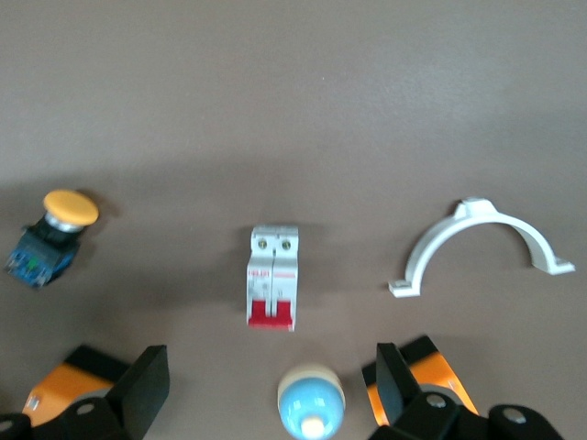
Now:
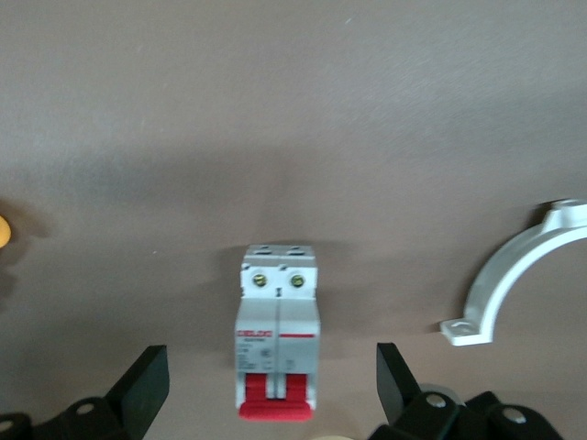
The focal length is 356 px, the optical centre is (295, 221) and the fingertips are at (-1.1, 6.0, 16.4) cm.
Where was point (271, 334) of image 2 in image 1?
[269, 274]
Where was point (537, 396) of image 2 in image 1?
[457, 337]
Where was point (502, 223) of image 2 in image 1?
[428, 213]
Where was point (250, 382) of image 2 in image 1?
[255, 306]
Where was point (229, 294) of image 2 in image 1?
[242, 259]
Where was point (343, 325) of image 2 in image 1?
[320, 284]
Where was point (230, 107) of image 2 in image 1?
[245, 132]
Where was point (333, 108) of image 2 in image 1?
[313, 134]
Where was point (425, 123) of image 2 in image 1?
[375, 144]
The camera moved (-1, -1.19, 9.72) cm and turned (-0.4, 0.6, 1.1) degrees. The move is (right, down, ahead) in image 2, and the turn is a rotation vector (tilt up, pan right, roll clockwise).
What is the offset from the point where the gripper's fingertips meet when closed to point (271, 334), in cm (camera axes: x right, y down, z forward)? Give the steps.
In image 1: (269, 274)
Lens distortion: small
With the camera's turn undone = (269, 274) rotated by (0.4, -0.6, -1.1) degrees = (266, 272)
Parallax in y = 272 − 334 = -62 px
Pixels from centre = 272 − 221 = 51 px
Depth = (focal length × move down − pixels from centre × move ahead) / parallax = (356 × (-1.19) − 51 × 9.72) / (-62) = (-423.64 − 495.72) / (-62) = -919.36 / (-62) = 14.8 cm
Right of the camera = (x − centre x) × depth / focal length = (271 − 295) × 14.8 / 356 = -1.0 cm
Down from the camera = (y − centre y) × depth / focal length = (334 − 221) × 14.8 / 356 = 4.7 cm
From the fingertips = (right, down, depth) − fingertips = (-1.0, 4.7, 14.8) − (-1.1, 6.0, 16.4) = (0.1, -1.3, -1.6) cm
Between the fingers? maybe
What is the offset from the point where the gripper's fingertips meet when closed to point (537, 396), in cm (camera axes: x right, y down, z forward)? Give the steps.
In image 1: (457, 337)
Lens distortion: small
With the camera's turn undone = (457, 337) rotated by (0.4, -0.6, -1.1) degrees = (454, 331)
Parallax in x = 454 − 537 = -83 px
Pixels from centre = 454 − 295 = 159 px
Depth = (focal length × move right − pixels from centre × move ahead) / parallax = (356 × (-1) − 159 × 9.72) / (-83) = (-356 − 1545.48) / (-83) = -1901.48 / (-83) = 22.9 cm
Right of the camera ≈ 15.7 cm
Down from the camera ≈ 11.4 cm
From the fingertips = (right, down, depth) − fingertips = (15.7, 11.4, 22.9) − (-1.1, 6.0, 16.4) = (16.8, 5.4, 6.5) cm
Between the fingers? no
